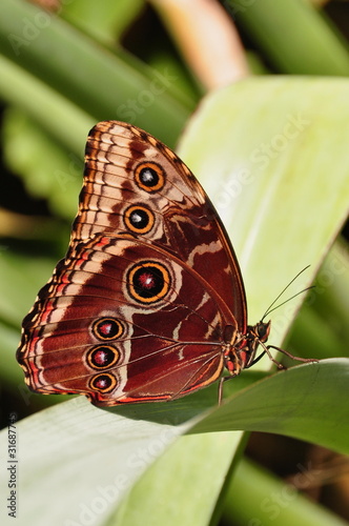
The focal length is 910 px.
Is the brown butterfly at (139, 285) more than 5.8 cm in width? Yes
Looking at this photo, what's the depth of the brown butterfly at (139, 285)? Around 25.6 cm.
